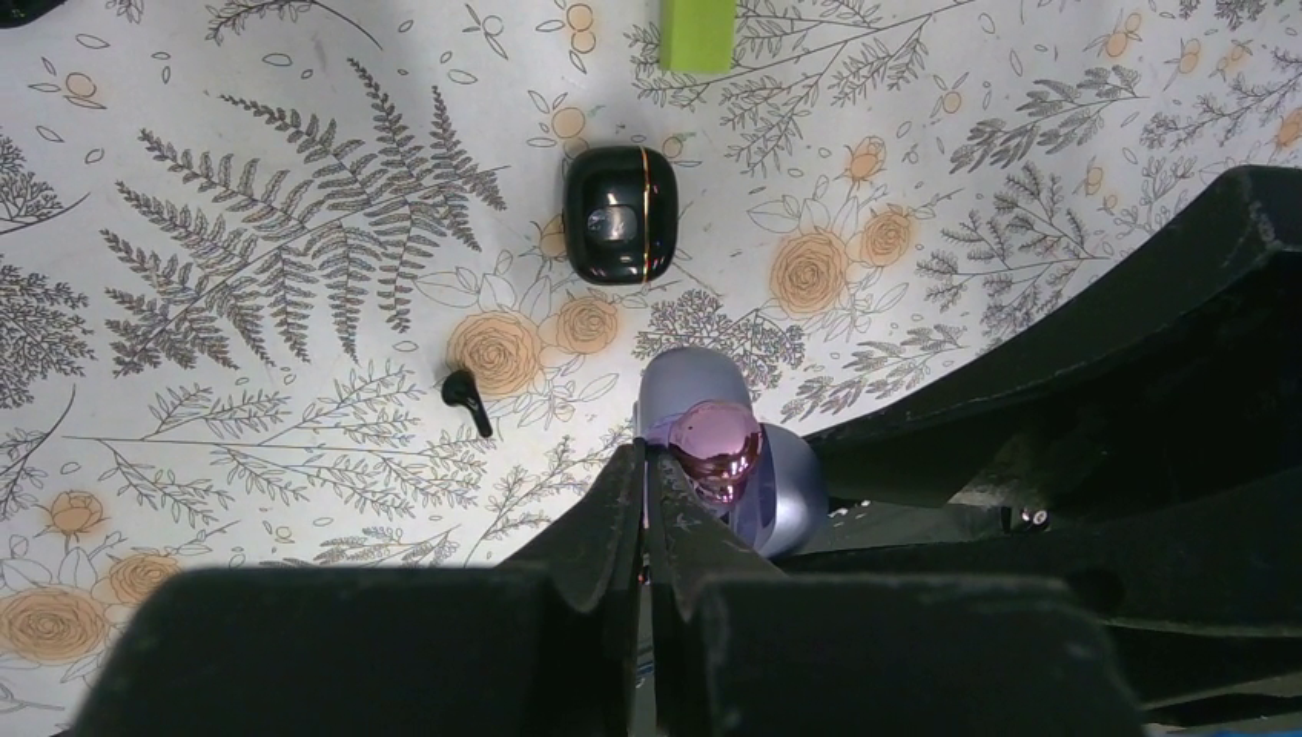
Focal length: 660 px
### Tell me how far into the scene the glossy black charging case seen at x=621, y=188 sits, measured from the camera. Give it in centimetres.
From the viewpoint of this photo, the glossy black charging case seen at x=621, y=188 is 24.6 cm away.

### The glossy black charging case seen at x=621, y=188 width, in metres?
Width-wise, the glossy black charging case seen at x=621, y=188 comes in at 0.043 m.

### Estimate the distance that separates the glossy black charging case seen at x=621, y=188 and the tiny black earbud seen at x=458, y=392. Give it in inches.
The Euclidean distance from the glossy black charging case seen at x=621, y=188 to the tiny black earbud seen at x=458, y=392 measures 4.1 in.

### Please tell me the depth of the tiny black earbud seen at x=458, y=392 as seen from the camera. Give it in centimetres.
The tiny black earbud seen at x=458, y=392 sits 26.7 cm from the camera.

